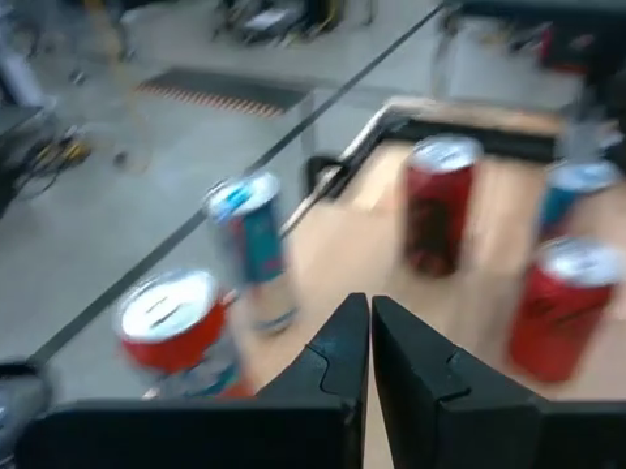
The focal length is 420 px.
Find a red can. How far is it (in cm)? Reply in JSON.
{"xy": [578, 269], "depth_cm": 30.5}
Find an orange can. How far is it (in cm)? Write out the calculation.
Location: (172, 318)
Edge pixels: (128, 355), (230, 328)
Size in pixels = sqrt((230 - 128)**2 + (355 - 328)**2) = 106 px
Real size ~ 5.7 cm
Distance = focal length * real size / size in pixels = 420 * 5.7 / 106 = 22.6 cm
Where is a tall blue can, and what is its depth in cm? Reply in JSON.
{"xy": [241, 201], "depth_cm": 29.9}
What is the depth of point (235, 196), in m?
0.303
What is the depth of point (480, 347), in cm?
40.1
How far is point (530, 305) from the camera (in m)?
0.333
